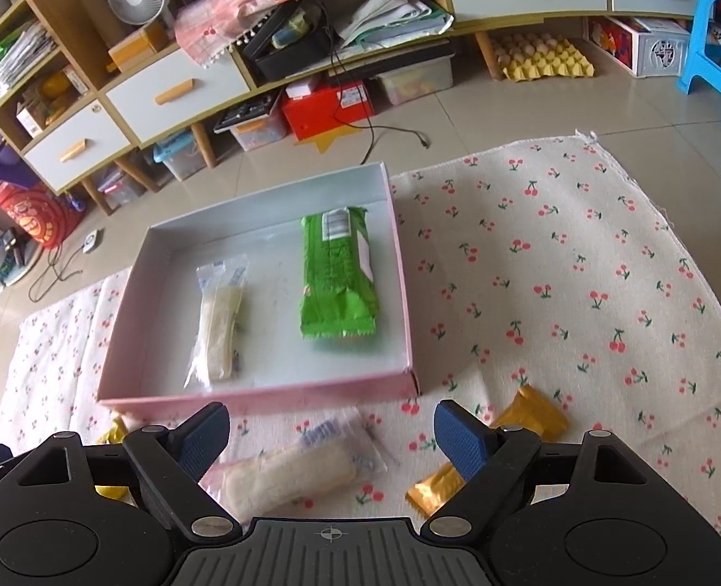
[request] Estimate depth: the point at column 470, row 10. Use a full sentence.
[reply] The estimated depth of the point at column 470, row 10 from the camera is 78.5 cm.
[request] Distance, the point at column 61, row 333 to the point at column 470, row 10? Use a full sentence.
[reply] The distance separating the point at column 61, row 333 and the point at column 470, row 10 is roughly 104.9 cm.
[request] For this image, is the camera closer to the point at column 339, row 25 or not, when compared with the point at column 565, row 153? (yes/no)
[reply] No.
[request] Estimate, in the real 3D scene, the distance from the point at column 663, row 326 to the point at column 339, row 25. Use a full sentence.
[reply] The vector from the point at column 663, row 326 to the point at column 339, row 25 has a length of 97.2 cm.
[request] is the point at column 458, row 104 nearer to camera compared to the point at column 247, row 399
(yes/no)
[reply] No.
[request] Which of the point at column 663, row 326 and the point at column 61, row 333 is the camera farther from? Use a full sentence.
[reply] In this photo, of the point at column 663, row 326 and the point at column 61, row 333, the more distant one is the point at column 61, row 333.
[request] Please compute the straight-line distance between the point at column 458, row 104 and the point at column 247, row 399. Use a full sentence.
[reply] The distance from the point at column 458, row 104 to the point at column 247, row 399 is 96.7 cm.
